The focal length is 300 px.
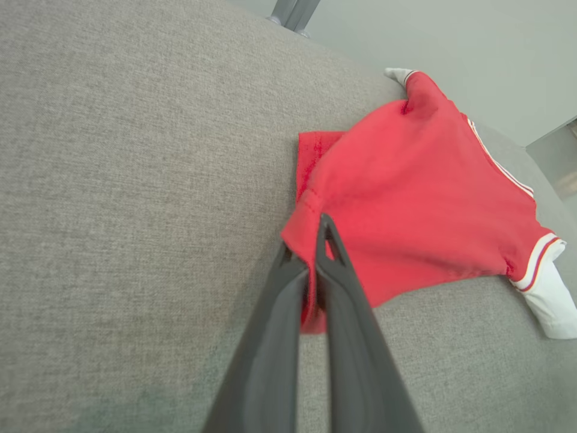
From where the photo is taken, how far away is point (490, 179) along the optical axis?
304 millimetres

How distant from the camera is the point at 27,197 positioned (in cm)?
12.6

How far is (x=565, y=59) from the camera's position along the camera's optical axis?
683 mm

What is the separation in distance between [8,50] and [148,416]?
191 mm

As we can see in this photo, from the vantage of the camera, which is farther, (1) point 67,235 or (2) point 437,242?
(2) point 437,242

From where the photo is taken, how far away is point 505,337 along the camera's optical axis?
9.21 inches

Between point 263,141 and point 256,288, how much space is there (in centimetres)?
10.0

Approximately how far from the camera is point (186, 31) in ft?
0.722

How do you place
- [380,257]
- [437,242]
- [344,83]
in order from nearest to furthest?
[380,257], [437,242], [344,83]

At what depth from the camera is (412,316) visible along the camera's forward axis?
195 mm

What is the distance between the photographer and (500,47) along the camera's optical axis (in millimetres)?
647

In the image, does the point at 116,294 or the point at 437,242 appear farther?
the point at 437,242

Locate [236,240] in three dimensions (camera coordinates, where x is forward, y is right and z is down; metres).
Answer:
(0.160, -0.028, 0.012)

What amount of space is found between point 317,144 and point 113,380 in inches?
6.86

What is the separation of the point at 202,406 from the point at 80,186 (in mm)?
111

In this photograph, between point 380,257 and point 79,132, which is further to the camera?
point 380,257

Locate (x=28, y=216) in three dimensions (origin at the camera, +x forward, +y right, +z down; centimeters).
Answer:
(12.3, -10.7, 0.0)

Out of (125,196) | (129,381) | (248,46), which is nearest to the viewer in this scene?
(129,381)

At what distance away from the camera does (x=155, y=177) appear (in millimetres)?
154

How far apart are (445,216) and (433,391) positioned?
0.126 m

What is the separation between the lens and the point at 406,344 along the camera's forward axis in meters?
0.184

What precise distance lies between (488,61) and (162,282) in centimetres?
87.8

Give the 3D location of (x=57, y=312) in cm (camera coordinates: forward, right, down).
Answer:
(11.5, -8.9, 3.7)
